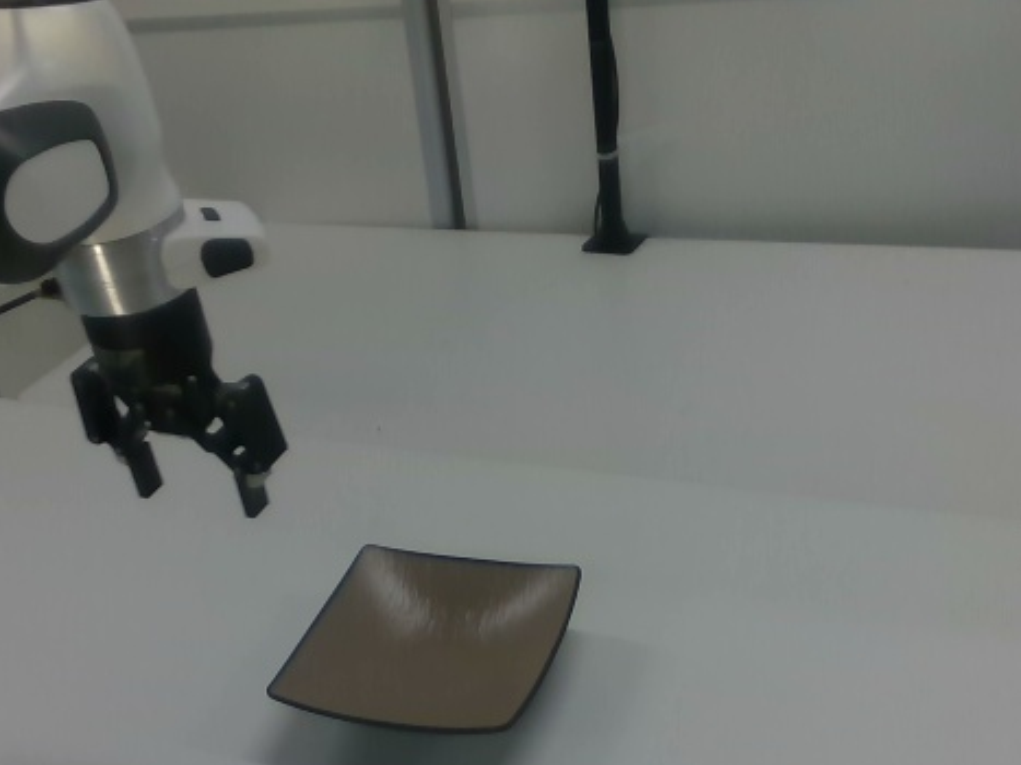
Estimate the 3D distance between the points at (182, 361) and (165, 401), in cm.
4.5
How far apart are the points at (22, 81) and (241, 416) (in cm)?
24.1
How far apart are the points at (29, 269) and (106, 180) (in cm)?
6.6
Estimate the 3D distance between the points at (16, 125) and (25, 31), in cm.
5.7
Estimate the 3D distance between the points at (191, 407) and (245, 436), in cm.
4.2
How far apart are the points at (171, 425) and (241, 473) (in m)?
0.06
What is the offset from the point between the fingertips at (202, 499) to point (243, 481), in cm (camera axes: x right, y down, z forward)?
3.6, -1.1, -4.5
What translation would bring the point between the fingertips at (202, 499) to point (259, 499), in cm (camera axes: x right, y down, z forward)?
4.5, 0.1, -3.8
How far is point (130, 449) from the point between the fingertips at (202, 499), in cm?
6.1
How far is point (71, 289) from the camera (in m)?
0.80
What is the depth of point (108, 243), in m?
0.77
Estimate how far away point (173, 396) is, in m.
0.87
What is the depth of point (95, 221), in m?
0.73
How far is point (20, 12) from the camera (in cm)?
70.2
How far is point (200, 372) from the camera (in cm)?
85.0
